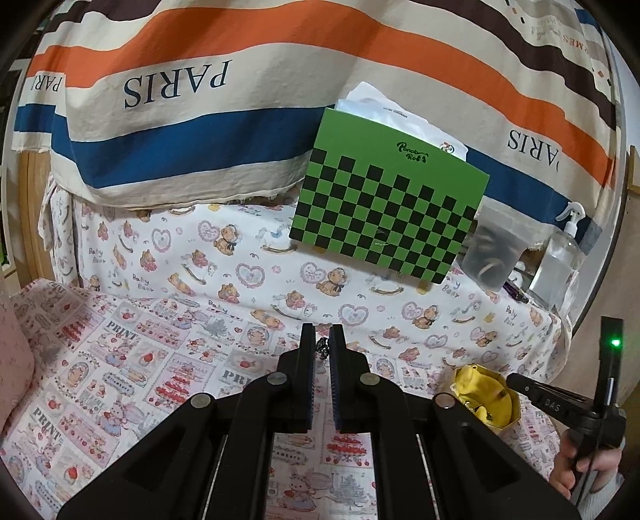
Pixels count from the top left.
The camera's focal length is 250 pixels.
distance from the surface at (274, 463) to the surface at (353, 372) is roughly 15.0cm
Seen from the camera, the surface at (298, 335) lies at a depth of 31.7cm.
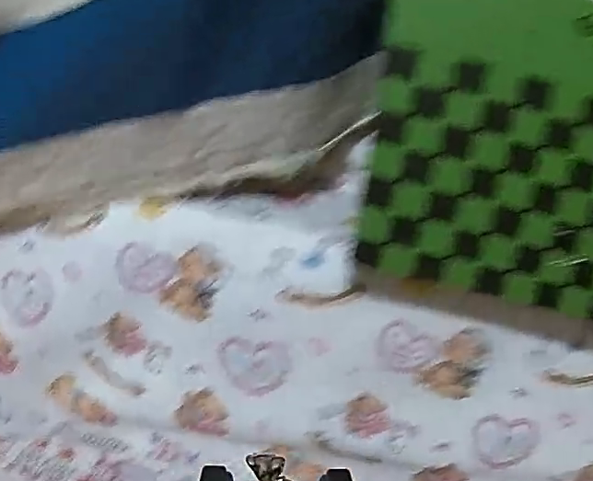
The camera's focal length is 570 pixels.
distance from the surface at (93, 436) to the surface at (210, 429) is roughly 7.6cm
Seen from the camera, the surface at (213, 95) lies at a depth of 25.9cm.
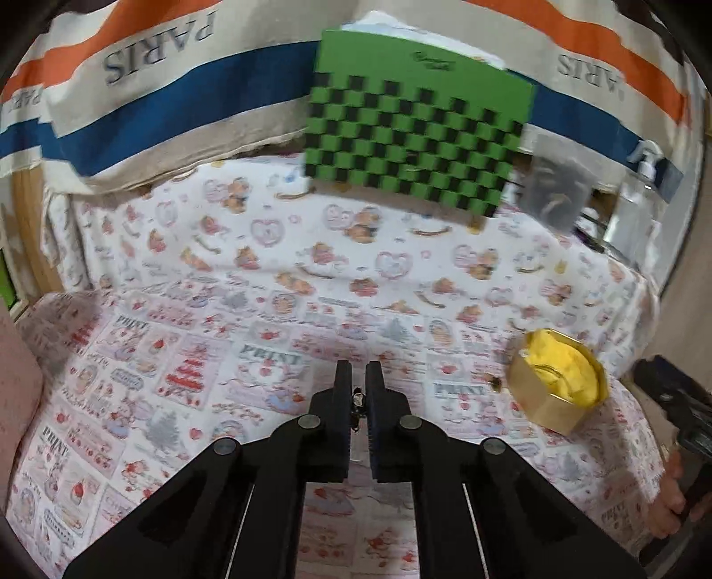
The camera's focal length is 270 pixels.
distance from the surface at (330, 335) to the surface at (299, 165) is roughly 16.6cm
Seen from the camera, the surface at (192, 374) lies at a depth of 19.3cm.
